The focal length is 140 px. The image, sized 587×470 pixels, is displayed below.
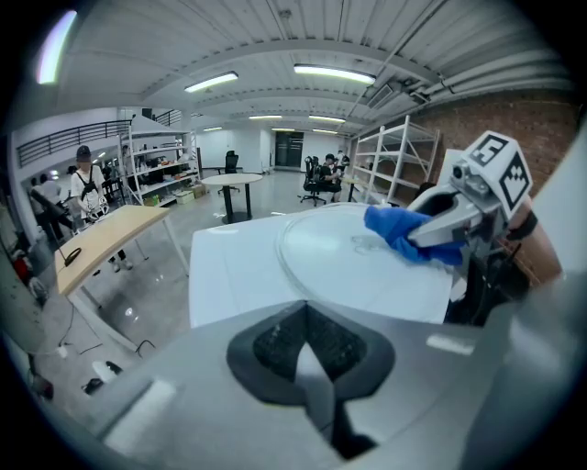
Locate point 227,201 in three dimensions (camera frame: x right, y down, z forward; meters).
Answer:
(-1.098, -0.489, 1.974)

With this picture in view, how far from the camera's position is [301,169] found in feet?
19.65

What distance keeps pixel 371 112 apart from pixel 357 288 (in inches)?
200.47

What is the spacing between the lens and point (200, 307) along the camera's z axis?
10.7cm

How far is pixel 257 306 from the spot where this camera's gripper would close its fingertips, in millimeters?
49

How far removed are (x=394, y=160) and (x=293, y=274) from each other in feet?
10.94

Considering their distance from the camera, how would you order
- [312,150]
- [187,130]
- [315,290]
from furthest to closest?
[312,150] > [187,130] > [315,290]

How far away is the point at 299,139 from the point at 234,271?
670.3cm

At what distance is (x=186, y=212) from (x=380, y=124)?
5.81 metres

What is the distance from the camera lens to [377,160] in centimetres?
235.7

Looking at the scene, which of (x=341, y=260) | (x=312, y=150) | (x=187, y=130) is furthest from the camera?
(x=312, y=150)

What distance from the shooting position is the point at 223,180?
5.928 feet

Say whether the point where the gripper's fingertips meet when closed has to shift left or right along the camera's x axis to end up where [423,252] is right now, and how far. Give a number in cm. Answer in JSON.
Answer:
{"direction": "right", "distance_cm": 16.1}

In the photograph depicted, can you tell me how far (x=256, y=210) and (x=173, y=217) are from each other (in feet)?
5.83

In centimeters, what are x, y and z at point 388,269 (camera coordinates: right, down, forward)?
(10.8, 4.4, 14.5)

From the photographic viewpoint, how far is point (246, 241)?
17.1cm

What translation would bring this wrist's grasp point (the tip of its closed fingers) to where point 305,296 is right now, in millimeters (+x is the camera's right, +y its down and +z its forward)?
(-1, 8, 14)

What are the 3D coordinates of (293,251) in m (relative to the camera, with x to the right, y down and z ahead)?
(-0.005, 0.023, 0.160)

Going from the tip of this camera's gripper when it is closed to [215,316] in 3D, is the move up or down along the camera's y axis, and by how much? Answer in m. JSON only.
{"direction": "down", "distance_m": 0.024}

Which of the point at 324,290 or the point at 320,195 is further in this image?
the point at 320,195

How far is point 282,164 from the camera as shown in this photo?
19.528ft

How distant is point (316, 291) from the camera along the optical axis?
129 mm

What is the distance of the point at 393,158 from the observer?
2075mm

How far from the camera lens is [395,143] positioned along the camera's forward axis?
2.54 metres

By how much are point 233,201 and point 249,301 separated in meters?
3.48

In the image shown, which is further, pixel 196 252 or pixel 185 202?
pixel 185 202
